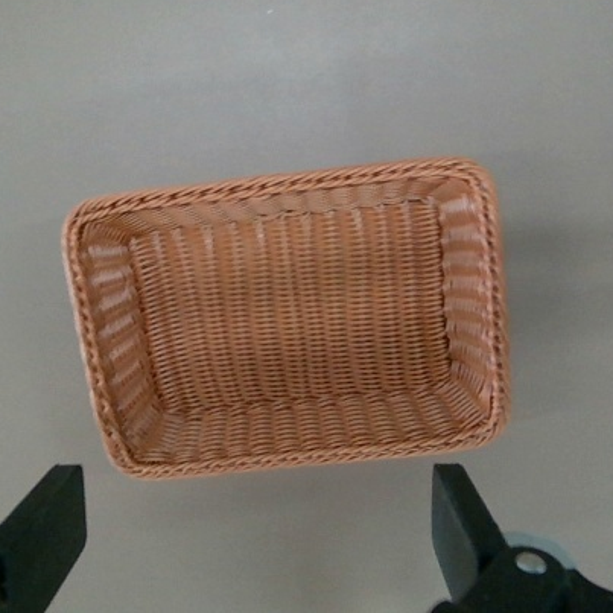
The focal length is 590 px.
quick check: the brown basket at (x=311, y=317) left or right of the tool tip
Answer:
right
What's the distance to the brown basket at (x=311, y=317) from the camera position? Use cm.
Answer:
53.2 cm
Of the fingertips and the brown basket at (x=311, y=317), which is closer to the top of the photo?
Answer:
the brown basket at (x=311, y=317)
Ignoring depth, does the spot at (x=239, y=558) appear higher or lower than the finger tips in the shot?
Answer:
lower
